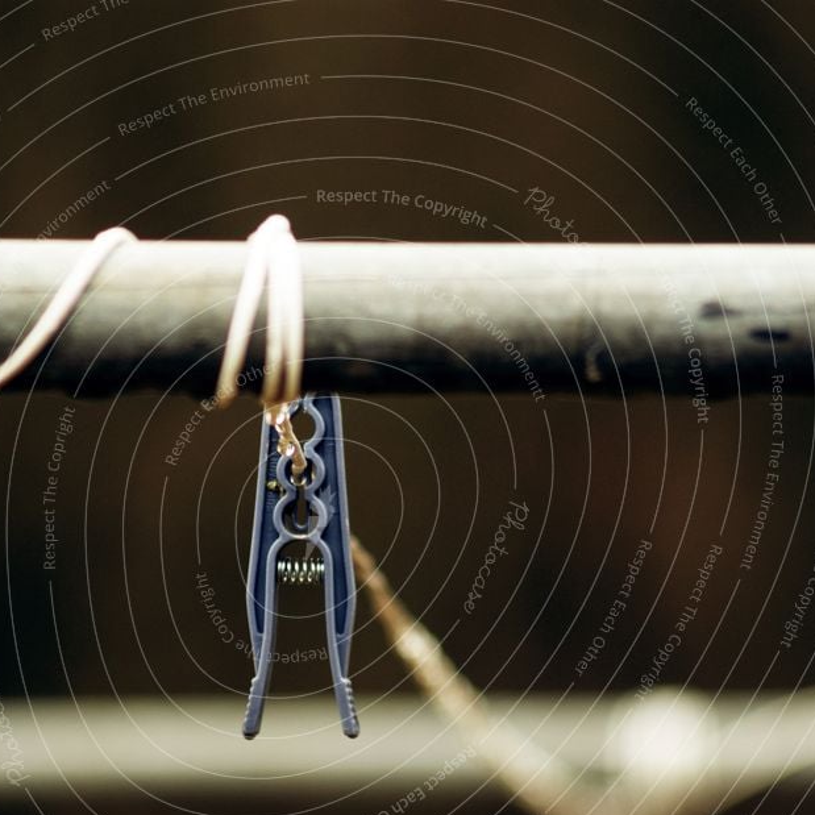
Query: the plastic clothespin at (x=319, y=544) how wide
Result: 2.1 centimetres
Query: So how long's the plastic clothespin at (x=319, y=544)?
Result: 7.3 centimetres or so.
